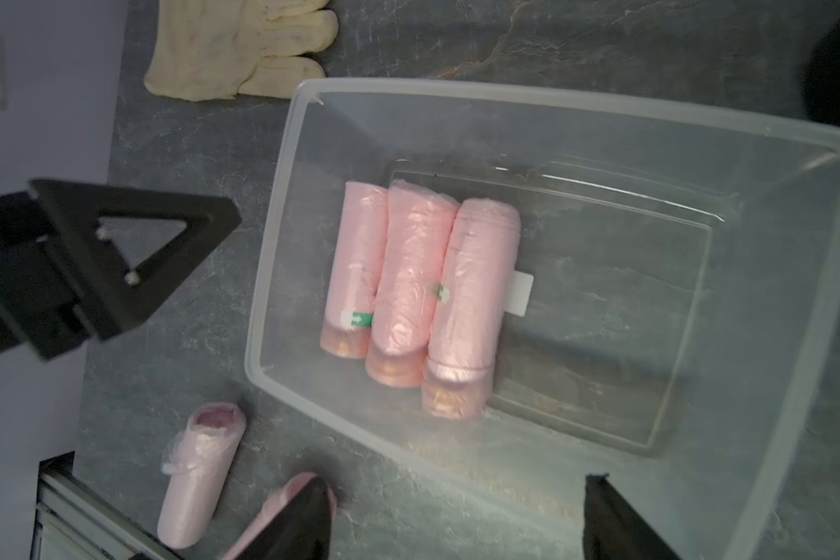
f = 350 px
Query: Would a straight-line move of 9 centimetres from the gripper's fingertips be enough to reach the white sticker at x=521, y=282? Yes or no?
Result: No.
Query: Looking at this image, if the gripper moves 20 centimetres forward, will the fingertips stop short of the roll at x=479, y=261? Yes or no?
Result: No.
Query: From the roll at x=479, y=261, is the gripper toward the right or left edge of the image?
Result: Left.
